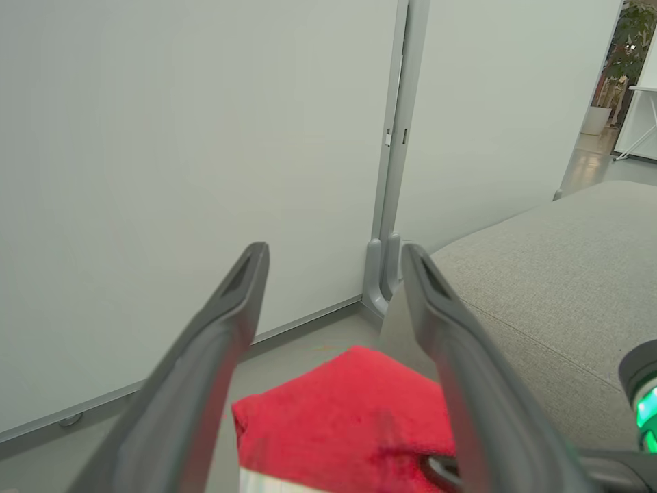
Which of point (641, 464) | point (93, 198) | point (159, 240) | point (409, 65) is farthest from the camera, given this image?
point (409, 65)

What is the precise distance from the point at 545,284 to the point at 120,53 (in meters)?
0.621

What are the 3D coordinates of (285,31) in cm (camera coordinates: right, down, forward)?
(-6.5, -32.8, 49.4)

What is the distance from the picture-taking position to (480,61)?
0.765m

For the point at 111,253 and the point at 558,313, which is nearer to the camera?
the point at 558,313

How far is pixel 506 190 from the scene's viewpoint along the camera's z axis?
1080mm

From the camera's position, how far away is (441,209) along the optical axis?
0.921 metres

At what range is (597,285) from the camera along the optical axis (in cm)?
44.8

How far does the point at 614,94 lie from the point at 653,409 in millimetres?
4832

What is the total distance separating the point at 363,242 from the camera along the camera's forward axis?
2.615 ft

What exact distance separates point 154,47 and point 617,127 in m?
4.805

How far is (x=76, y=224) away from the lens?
17.28 inches

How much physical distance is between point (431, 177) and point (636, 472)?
783 mm

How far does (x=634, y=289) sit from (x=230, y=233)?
1.979 ft

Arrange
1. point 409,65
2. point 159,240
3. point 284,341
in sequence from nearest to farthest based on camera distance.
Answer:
1. point 159,240
2. point 409,65
3. point 284,341

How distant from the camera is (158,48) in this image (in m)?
0.409

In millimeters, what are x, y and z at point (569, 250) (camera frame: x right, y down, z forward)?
(384, 7, 531)

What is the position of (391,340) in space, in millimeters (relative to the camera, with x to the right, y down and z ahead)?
(104, 155, 559)

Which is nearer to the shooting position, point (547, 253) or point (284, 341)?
point (547, 253)

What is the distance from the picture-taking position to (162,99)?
0.437 metres

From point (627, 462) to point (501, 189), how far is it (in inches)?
42.31

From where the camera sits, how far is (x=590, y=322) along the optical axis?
39.6 centimetres

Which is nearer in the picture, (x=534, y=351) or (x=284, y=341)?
(x=534, y=351)
